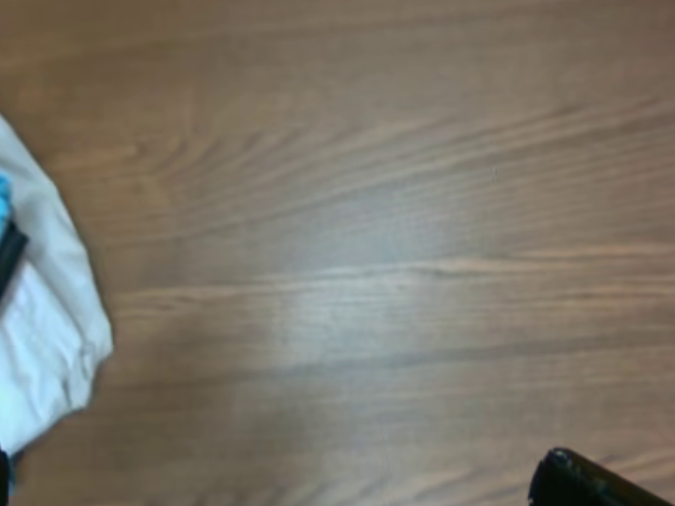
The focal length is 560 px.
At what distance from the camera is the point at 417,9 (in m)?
0.495

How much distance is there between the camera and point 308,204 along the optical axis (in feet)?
1.496

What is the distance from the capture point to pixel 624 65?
50.6 centimetres

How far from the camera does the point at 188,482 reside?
16.13 inches

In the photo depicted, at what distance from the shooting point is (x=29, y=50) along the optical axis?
0.451 metres

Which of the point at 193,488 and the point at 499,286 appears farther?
the point at 499,286

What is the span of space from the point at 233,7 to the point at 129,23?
91 millimetres

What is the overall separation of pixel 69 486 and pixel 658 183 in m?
0.534

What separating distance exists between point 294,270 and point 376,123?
14.2cm

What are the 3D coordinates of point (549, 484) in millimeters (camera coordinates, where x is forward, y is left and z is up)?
(94, -34, -38)

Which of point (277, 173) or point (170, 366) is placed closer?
point (170, 366)

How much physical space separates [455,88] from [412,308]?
191 millimetres

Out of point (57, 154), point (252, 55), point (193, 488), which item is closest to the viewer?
point (193, 488)

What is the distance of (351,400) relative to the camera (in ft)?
1.424

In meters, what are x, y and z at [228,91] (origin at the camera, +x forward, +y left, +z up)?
(0.464, 0.093, 0.136)

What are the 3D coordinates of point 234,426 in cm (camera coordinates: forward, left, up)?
(42.0, 8.0, -13.5)

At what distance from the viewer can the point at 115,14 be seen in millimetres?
464

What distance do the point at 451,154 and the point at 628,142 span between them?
0.149m

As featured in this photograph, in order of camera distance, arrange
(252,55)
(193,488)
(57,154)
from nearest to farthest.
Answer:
(193,488), (57,154), (252,55)

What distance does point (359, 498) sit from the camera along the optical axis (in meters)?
0.423

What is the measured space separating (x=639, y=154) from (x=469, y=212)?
0.154m

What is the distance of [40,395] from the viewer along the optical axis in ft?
1.147
